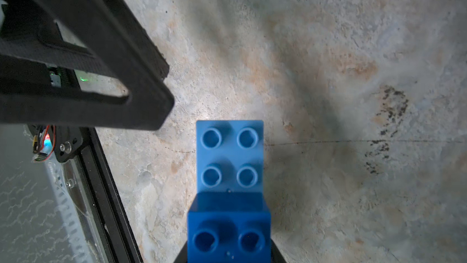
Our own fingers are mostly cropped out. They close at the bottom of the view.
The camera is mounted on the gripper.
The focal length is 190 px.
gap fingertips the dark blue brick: 1.1 inches
